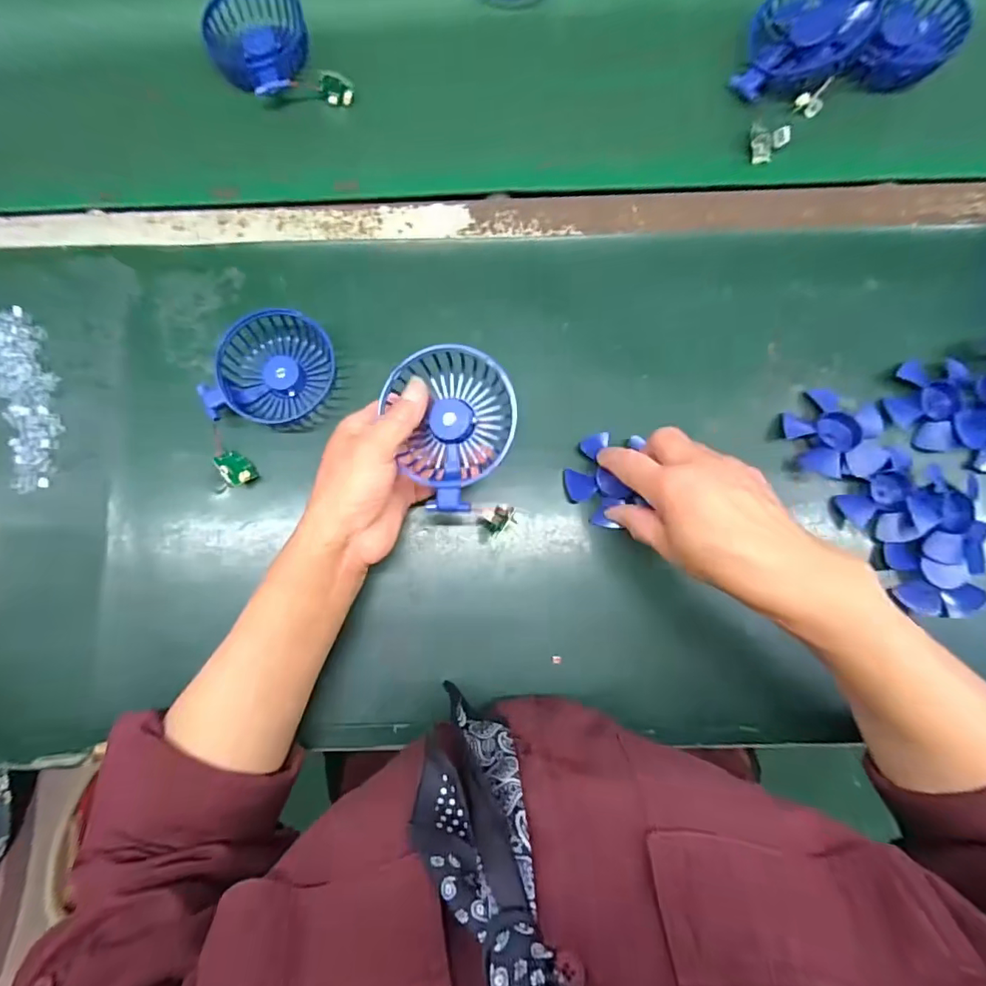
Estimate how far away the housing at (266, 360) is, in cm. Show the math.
Opposite edges: (199, 386), (333, 386)
True size ~ 10.5 cm
Apparent size = 333 - 199 = 134 px
Focal length ~ 520 px
Distance = focal length * true size / apparent size = 520 * 10.5 / 134 = 40.7 cm
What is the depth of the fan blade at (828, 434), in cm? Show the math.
Opposite edges: (778, 431), (884, 431)
True size ~ 8.1 cm
Apparent size = 884 - 778 = 106 px
Distance = focal length * true size / apparent size = 520 * 8.1 / 106 = 39.7 cm
